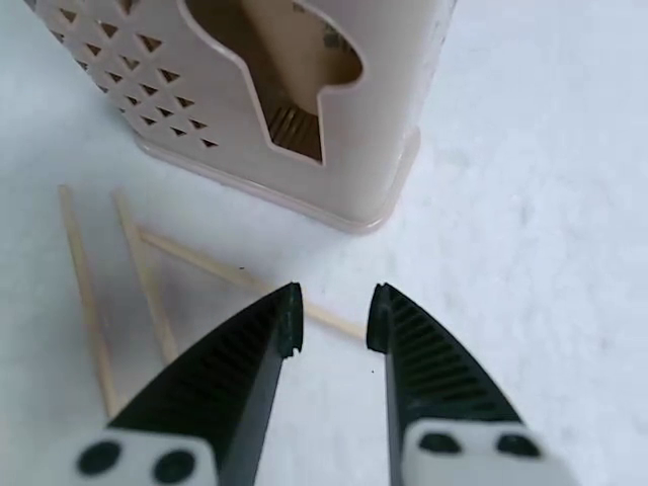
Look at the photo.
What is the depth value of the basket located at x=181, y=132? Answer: 203 millimetres.
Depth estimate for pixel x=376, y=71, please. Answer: 115 millimetres.
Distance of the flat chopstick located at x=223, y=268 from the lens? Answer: 219 millimetres.
